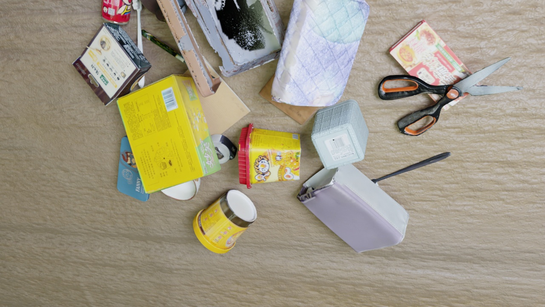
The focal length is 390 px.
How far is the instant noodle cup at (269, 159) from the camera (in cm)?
81.5
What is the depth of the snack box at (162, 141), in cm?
81.1
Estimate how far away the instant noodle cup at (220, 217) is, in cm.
92.5
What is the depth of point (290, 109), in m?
0.767
